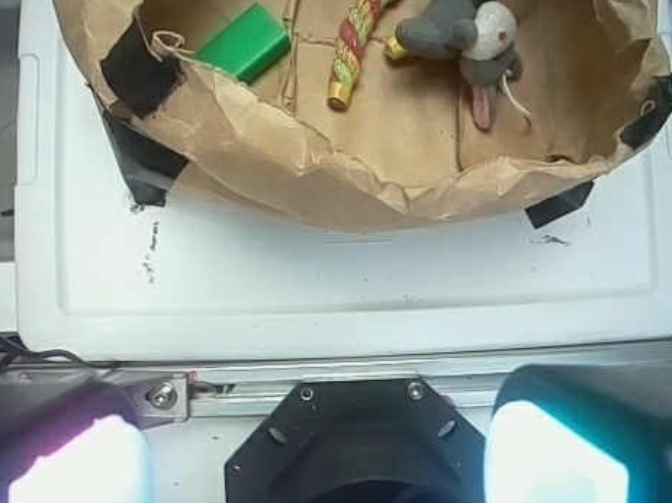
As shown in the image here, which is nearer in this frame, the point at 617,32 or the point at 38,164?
the point at 617,32

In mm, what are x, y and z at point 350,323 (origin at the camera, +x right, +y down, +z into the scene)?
(9, 42, 280)

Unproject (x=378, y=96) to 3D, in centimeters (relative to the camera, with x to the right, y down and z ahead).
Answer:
(2.6, -9.5, 29.3)

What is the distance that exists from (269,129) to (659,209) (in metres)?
0.26

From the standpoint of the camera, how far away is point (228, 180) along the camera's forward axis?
183mm

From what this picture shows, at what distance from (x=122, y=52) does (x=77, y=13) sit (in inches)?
1.48

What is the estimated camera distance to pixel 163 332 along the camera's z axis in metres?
0.27

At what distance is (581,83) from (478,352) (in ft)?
0.55

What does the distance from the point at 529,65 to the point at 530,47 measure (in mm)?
12

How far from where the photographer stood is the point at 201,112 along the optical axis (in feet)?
0.54

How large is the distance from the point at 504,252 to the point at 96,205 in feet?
0.80

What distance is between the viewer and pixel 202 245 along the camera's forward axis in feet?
0.91

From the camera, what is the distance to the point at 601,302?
28.8 cm

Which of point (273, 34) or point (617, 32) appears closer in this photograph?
point (617, 32)

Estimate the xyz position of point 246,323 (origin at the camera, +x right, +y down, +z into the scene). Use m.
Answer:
(-0.052, 0.042, 0.277)

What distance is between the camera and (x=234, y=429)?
11.09 inches

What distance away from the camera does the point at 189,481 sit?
0.28 m

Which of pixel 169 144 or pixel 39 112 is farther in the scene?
pixel 39 112

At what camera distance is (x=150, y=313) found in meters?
0.28

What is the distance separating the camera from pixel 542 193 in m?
0.17

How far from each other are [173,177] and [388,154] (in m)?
0.13
